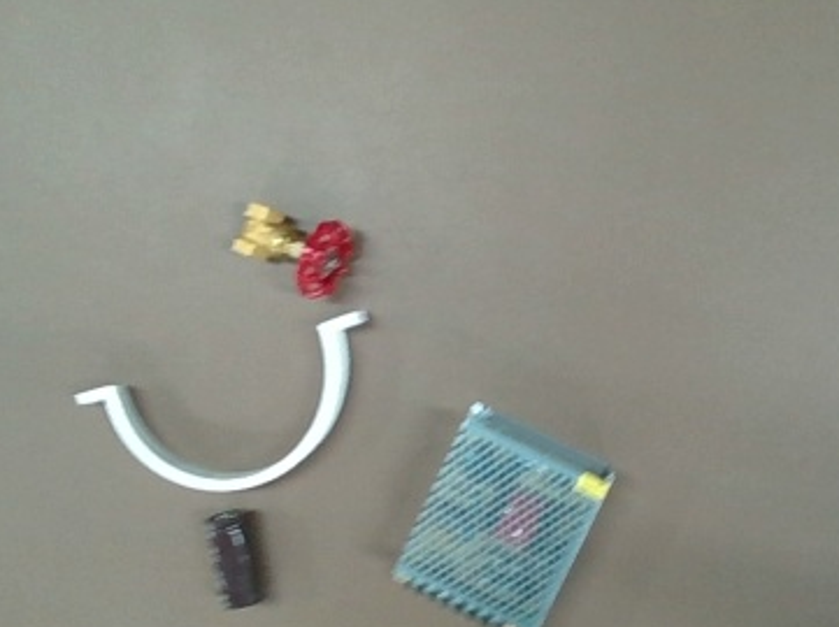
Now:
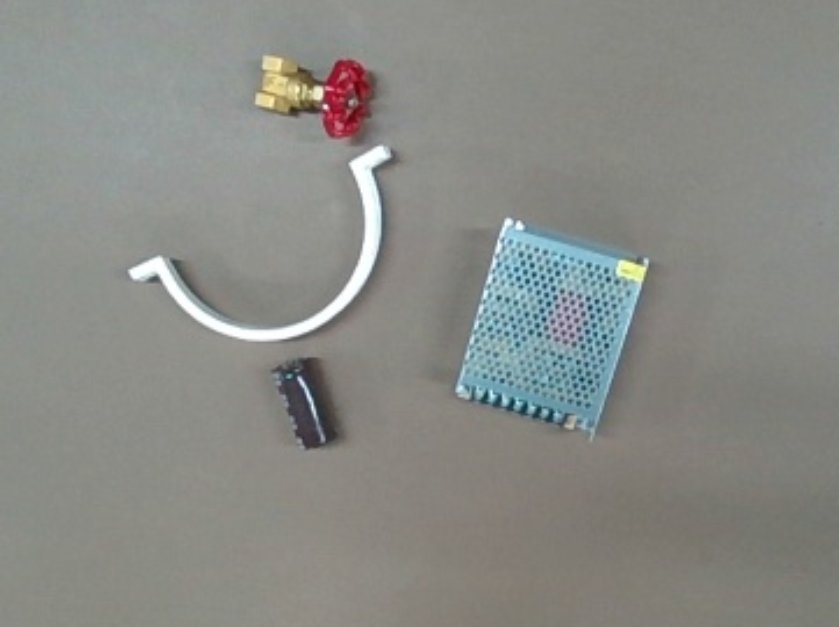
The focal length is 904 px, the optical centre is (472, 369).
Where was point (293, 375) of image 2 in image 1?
[230, 529]
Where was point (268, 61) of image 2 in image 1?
[253, 208]
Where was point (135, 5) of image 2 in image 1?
[133, 128]
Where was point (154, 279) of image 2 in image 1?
[101, 407]
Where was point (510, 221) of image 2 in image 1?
[478, 407]
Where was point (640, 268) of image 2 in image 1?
[603, 483]
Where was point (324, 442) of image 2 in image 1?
[250, 603]
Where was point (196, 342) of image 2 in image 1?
[135, 477]
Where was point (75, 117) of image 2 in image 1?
[53, 228]
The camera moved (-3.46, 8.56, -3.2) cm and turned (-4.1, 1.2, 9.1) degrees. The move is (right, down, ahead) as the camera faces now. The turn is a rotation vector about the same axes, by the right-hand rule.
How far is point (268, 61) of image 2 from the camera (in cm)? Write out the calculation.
In image 1: (253, 208)
Lens distortion: small
Corrected for the turn = (253, 208) rotated by (4.1, -1.2, -9.1) degrees = (201, 179)
Parallax in y = 179 − 61 = 118 px
Pixels from centre = 179 − 369 = -190 px
Depth = (focal length × move down − pixels from centre × move ahead) / parallax = (904 × 8.56 − (-190) × (-3.2)) / 118 = (7738.24 − 608) / 118 = 7130.24 / 118 = 60.4 cm
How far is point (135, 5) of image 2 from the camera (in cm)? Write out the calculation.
In image 1: (133, 128)
Lens distortion: small
Corrected for the turn = (133, 128) rotated by (4.1, -1.2, -9.1) degrees = (64, 116)
Parallax in y = 116 − 5 = 111 px
Pixels from centre = 116 − 369 = -253 px
Depth = (focal length × move down − pixels from centre × move ahead) / parallax = (904 × 8.56 − (-253) × (-3.2)) / 111 = (7738.24 − 809.6) / 111 = 6928.64 / 111 = 62.4 cm
